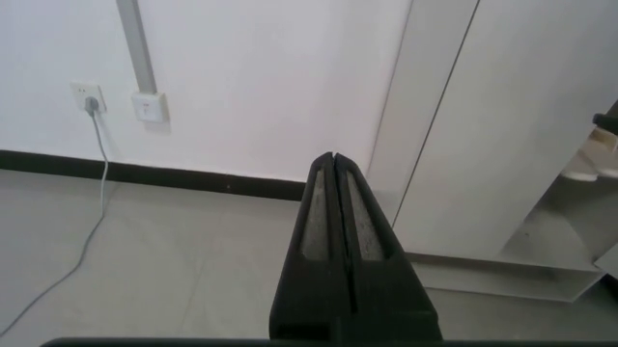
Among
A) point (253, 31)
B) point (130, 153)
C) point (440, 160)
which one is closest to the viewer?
point (440, 160)

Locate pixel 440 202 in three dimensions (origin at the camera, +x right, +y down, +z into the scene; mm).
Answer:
(233, 43, 542)

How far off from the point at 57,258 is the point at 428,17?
2.882ft

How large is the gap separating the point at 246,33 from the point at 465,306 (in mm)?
763

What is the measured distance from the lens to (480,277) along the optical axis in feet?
2.45

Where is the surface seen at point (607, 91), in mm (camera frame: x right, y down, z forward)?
(400, -116, 408)

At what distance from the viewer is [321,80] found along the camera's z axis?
672 mm

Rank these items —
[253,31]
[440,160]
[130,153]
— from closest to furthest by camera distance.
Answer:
[440,160] < [253,31] < [130,153]

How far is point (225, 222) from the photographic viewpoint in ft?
2.57

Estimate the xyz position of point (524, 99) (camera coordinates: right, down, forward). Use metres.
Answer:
(0.296, -0.106, 0.418)

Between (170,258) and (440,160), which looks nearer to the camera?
(440,160)

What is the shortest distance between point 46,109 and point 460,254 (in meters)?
0.99

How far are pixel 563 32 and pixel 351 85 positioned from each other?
0.38 m

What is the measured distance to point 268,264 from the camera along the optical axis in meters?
0.72

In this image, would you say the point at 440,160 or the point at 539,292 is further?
the point at 539,292

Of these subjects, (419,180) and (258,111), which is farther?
(258,111)

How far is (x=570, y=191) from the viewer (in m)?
0.72

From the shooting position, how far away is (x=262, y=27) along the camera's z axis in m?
0.62

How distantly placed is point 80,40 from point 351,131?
60.7 centimetres

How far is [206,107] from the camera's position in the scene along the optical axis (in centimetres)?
71.7

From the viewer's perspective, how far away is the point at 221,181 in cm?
82.8

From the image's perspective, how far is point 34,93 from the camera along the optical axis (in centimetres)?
71.2

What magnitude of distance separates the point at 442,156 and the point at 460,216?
148 mm
